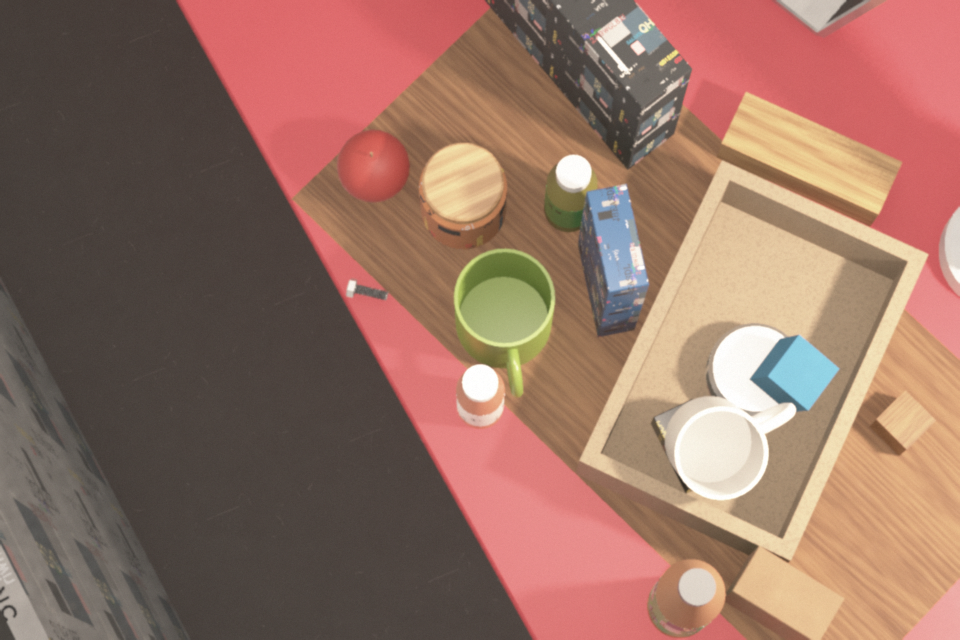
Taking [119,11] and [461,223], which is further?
[119,11]

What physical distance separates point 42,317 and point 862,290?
1.111 metres

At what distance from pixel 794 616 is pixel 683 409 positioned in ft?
0.659

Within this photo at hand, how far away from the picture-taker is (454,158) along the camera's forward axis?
194.2 centimetres

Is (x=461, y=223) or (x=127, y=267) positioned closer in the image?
(x=461, y=223)

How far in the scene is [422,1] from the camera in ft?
6.808

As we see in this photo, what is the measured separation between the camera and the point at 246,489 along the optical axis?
263.8 centimetres

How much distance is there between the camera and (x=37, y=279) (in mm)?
2695

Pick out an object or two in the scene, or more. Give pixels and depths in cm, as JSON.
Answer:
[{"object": "bolt", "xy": [365, 290], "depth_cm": 200.1}, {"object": "box", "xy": [612, 260], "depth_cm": 183.6}]

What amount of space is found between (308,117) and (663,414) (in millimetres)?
434

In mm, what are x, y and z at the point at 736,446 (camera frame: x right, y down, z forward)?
(225, 111, 1931)

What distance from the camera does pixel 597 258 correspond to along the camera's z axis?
186.7 centimetres

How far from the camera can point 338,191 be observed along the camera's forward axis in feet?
6.673

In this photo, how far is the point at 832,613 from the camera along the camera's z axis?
186.6 centimetres

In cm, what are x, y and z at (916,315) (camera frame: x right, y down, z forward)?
(39.8, -0.4, 200.9)

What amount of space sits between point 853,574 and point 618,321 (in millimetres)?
307

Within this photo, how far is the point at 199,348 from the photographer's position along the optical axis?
267.6cm

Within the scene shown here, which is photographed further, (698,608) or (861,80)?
(861,80)
